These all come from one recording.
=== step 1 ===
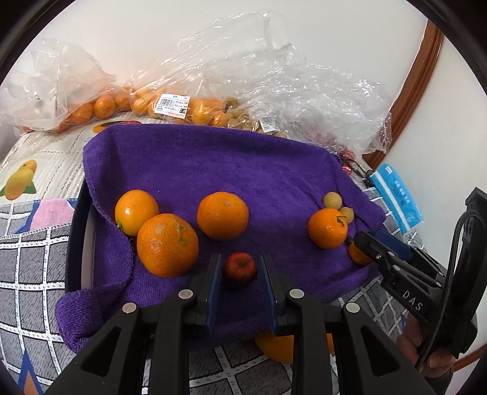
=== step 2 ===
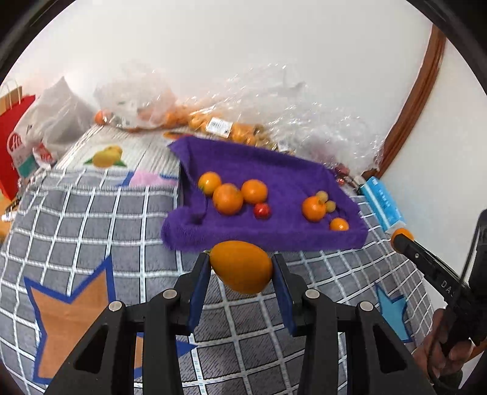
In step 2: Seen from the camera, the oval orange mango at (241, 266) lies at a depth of 0.103 meters.
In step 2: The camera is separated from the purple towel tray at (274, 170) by 0.380 meters.
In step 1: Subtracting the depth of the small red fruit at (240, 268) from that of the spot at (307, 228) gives 0.077 meters.
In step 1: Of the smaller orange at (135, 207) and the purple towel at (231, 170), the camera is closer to the smaller orange.
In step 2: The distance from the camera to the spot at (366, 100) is 0.444 meters.
